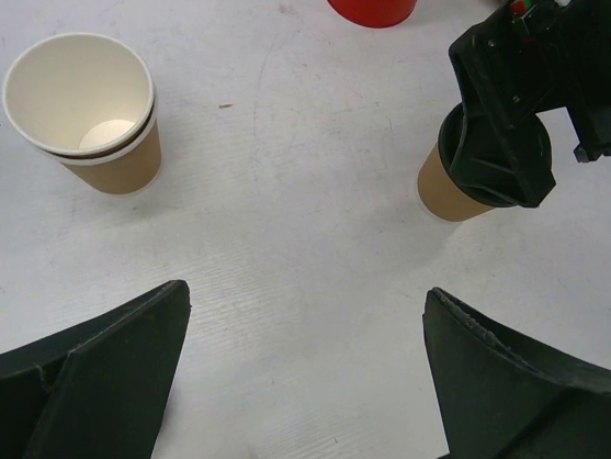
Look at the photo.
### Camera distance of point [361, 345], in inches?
13.9 in.

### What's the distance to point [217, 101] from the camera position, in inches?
15.9 in.

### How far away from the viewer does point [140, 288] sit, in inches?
13.6 in.

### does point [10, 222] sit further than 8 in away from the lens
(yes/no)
Yes.

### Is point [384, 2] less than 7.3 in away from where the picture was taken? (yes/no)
No.

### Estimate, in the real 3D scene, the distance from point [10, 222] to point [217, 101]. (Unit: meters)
0.198 m.

